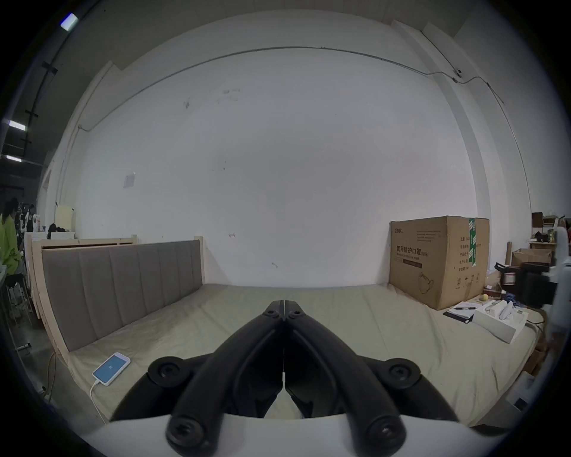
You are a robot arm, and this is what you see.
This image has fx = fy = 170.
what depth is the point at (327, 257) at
122.5 centimeters
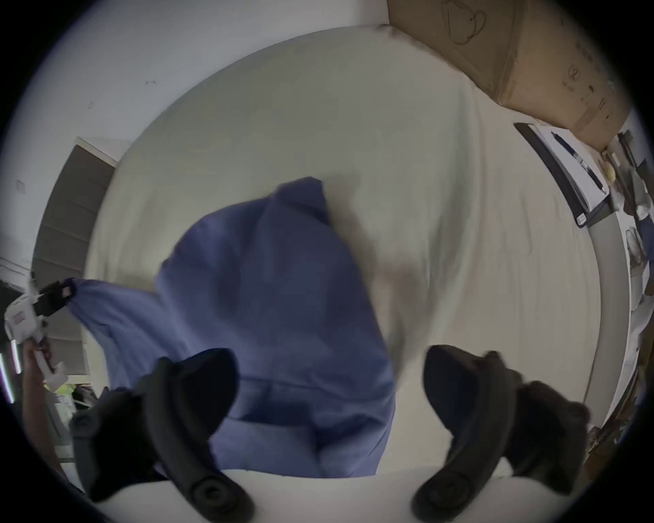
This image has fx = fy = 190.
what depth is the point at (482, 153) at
13.0 centimeters
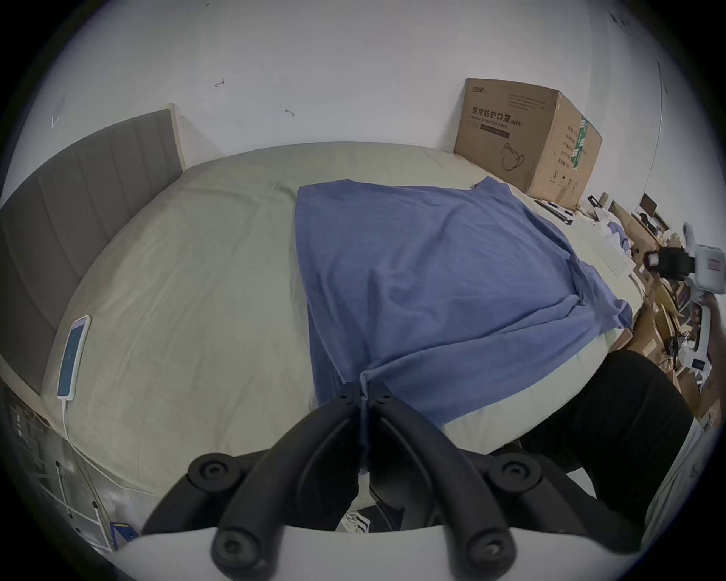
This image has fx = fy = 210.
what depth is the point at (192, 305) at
20.4 centimeters
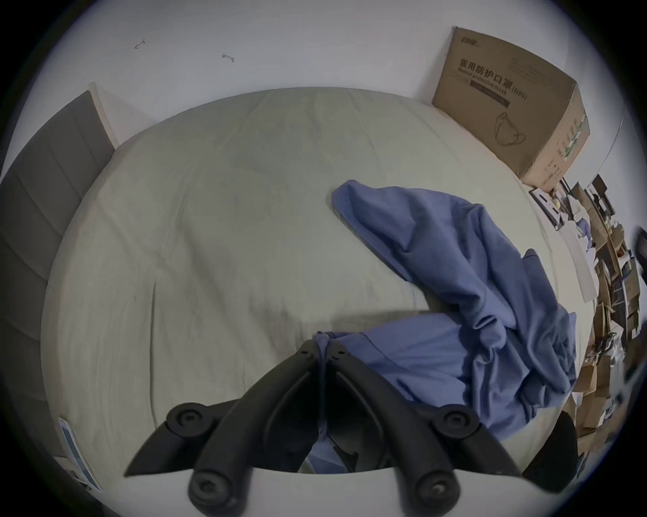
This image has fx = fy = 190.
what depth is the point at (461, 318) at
14.6 centimeters
